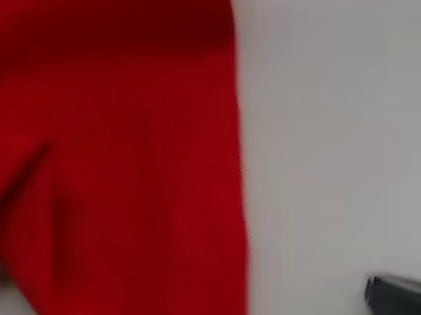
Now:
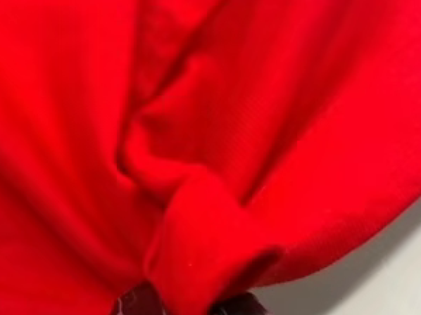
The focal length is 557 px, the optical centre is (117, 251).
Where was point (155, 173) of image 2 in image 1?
moved
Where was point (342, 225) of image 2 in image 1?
moved
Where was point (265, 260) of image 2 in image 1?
on the gripper
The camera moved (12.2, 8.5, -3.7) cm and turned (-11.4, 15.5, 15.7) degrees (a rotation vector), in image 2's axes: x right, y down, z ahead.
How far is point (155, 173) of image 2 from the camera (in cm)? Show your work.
Same point in image 1: it moved, so can't triangulate
Depth ≈ 9.7 cm
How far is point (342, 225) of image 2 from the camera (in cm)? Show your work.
Same point in image 1: it moved, so can't triangulate
Depth ≈ 9.2 cm
